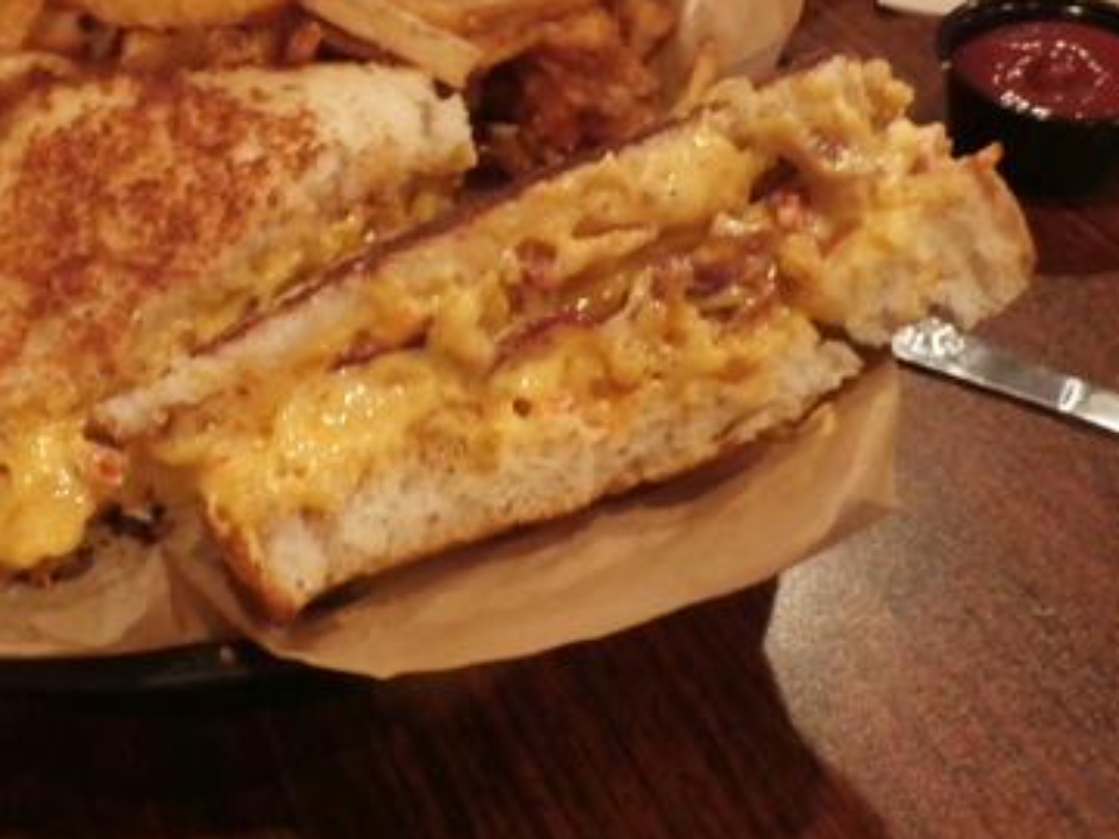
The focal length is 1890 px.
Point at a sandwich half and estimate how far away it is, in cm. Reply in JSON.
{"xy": [573, 330], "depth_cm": 33.7}
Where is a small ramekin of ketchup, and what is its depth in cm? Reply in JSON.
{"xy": [1058, 85], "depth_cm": 42.8}
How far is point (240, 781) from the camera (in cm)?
33.1
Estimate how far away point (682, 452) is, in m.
0.332
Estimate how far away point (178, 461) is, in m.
0.329
